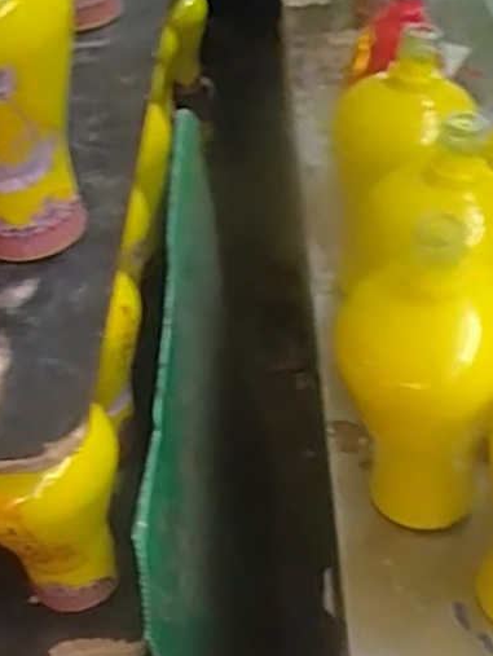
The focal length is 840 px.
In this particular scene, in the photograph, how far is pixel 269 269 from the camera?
162.0 cm

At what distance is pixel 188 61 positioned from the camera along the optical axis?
1465 mm

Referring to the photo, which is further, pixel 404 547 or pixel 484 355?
pixel 404 547

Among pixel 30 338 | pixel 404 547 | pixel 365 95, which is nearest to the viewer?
pixel 30 338

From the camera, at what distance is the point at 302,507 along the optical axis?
4.517 feet

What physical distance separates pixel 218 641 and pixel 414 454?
3.228ft

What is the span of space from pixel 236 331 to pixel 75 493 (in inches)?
44.88

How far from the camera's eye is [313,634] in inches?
50.26

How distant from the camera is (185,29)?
56.38 inches

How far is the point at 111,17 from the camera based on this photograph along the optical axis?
0.775 m

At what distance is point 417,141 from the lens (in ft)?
1.971

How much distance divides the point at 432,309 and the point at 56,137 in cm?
23.3

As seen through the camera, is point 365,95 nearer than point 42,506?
No

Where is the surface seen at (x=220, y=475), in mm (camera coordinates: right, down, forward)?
(-48, 273, 1530)

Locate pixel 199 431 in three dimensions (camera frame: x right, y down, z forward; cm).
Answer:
(-9.0, 20.1, 160.4)

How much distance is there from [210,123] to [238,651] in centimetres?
97.9

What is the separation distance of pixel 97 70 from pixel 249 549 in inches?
36.08

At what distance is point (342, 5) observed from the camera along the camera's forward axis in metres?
1.116

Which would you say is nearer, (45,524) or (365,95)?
(45,524)

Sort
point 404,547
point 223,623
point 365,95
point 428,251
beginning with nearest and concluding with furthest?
point 428,251
point 404,547
point 365,95
point 223,623

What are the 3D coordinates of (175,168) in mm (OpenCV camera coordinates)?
(-69, -149, 837)

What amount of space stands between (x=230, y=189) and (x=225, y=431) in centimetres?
46.9

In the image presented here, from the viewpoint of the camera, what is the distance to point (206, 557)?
4.697 feet
